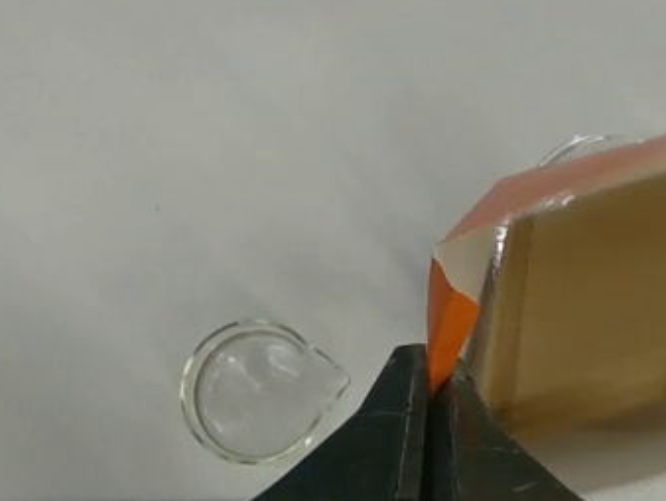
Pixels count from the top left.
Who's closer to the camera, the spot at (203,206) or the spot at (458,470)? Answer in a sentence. The closer one is the spot at (458,470).
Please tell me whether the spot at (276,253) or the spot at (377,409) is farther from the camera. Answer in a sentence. The more distant is the spot at (276,253).
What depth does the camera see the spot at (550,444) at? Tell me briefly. About 16.3 cm.
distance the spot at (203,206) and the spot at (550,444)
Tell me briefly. Looks like 42.0 cm.
